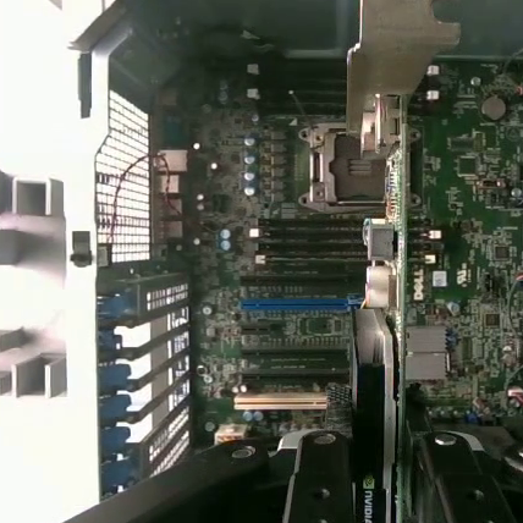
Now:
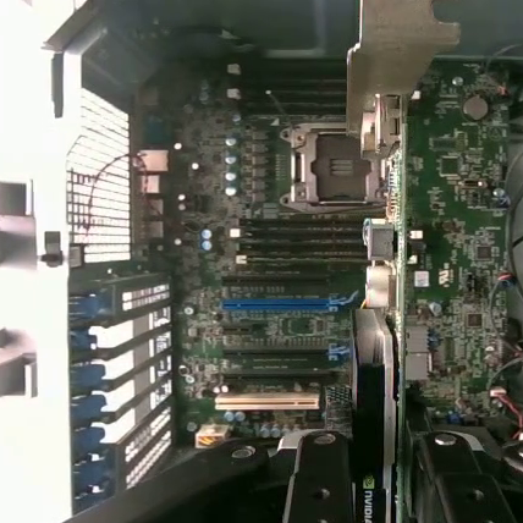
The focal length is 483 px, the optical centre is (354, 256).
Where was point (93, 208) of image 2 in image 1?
[117, 208]
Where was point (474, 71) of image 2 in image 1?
[492, 71]
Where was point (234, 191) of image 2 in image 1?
[252, 191]
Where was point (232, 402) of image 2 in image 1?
[250, 402]
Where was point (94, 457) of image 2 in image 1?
[119, 457]
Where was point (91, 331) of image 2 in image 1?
[116, 331]
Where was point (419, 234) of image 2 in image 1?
[438, 233]
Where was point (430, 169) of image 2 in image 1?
[448, 169]
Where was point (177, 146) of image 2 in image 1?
[196, 146]
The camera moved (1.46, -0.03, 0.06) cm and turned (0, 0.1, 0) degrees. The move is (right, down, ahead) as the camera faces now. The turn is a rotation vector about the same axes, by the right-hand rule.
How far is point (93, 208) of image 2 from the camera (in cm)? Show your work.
Match in image 1: (117, 208)
Lens distortion: small
Without the rotation = (117, 208) rotated by (0, -0.1, 0) degrees = (116, 208)
Parallax in x = 116 - 93 = 23 px
Pixels from centre = 116 - 354 = -238 px
Depth = (focal length * move right - pixels from centre * move ahead) / parallax = (483 * 1.46 - (-238) * 0.06) / 23 = (705.18 - (-14.28)) / 23 = 719.46 / 23 = 31.3 cm
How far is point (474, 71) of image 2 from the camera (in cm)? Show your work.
Match in image 1: (492, 71)
Lens distortion: small
Without the rotation = (492, 71) rotated by (0, -0.1, 0) degrees = (491, 71)
Parallax in x = 491 - 474 = 17 px
Pixels from centre = 491 - 354 = 137 px
Depth = (focal length * move right - pixels from centre * move ahead) / parallax = (483 * 1.46 - 137 * 0.06) / 17 = (705.18 - 8.22) / 17 = 696.96 / 17 = 41.0 cm
